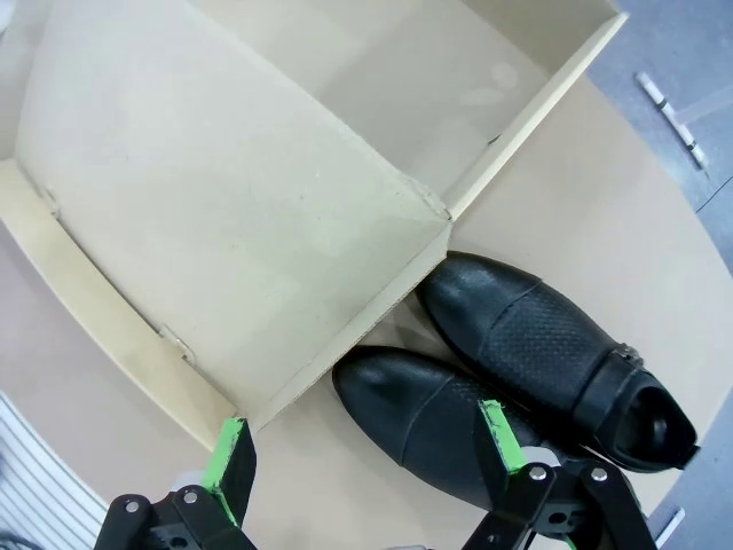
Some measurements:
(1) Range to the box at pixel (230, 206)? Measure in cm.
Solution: 21.9cm
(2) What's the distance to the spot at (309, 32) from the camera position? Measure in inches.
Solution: 11.8in
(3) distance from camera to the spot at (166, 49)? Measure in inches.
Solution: 7.4in
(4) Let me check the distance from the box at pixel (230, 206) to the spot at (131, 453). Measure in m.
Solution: 0.234m
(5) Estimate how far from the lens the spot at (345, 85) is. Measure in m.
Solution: 0.304m
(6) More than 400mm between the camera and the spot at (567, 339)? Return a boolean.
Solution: False
